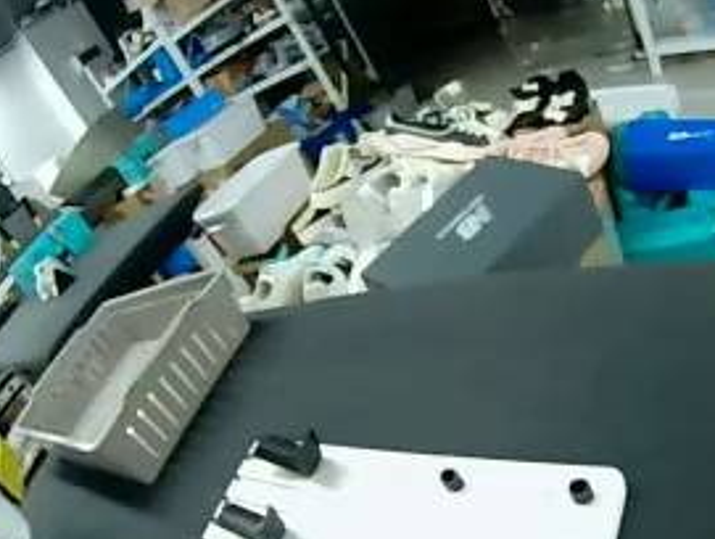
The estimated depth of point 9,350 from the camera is 5.4 ft.
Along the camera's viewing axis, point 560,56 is 11.2 ft out.
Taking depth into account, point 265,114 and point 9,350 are 8.3 ft apart.
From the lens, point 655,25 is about 8.4 ft away.
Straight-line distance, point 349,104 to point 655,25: 6.5 ft.
